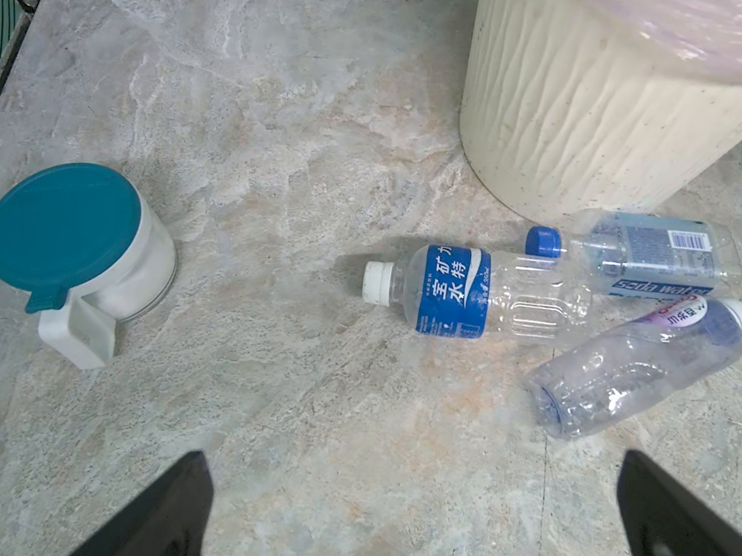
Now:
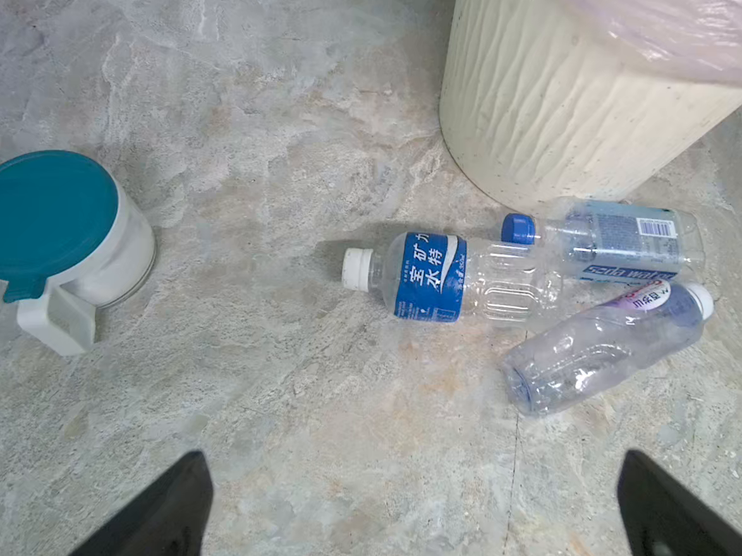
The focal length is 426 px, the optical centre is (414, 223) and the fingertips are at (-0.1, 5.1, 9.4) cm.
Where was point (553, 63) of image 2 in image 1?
[579, 69]
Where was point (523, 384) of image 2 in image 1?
[552, 404]
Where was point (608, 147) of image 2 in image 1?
[638, 156]
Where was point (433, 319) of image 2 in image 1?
[457, 335]
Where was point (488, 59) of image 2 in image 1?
[512, 68]
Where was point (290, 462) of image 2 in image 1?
[308, 484]
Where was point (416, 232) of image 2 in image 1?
[438, 245]
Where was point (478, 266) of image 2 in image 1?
[503, 280]
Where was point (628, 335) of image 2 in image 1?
[663, 353]
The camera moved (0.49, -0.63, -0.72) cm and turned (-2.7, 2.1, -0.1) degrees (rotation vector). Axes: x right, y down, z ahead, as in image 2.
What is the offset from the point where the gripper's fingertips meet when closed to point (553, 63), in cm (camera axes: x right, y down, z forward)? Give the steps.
Match in image 1: (579, 69)
Lens distortion: small
Without the rotation = (579, 69) rotated by (2.7, -2.1, 0.1) degrees = (564, 48)
Shift in y = 48 − 63 = -15 px
Pixels from centre = 48 − 223 = -175 px
Depth = (focal length × move down − pixels from centre × move ahead) / shift = (426 × (-0.63) − (-175) × (-0.72)) / (-15) = (-268.38 − 126) / (-15) = -394.38 / (-15) = 26.3 cm
Right of the camera ≈ 8.6 cm
Down from the camera ≈ -9.3 cm
From the fingertips = (right, down, depth) − fingertips = (8.6, -9.3, 26.3) − (-0.1, 5.1, 9.4) = (8.7, -14.4, 16.9) cm
Would the fingertips close on that exact spot? no
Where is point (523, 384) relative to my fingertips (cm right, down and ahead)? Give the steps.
Match in image 1: (552, 404)
Lens distortion: small
Without the rotation = (552, 404) rotated by (2.7, -2.1, 0.1) degrees = (532, 379)
Shift in x = 532 − 523 = 9 px, too small to triangulate
Estimated depth ≈ 30.1 cm
Right of the camera ≈ 7.7 cm
Down from the camera ≈ 10.6 cm
From the fingertips = (right, down, depth) − fingertips = (7.7, 10.6, 30.1) − (-0.1, 5.1, 9.4) = (7.8, 5.5, 20.7) cm
Would the fingertips close on that exact spot? no
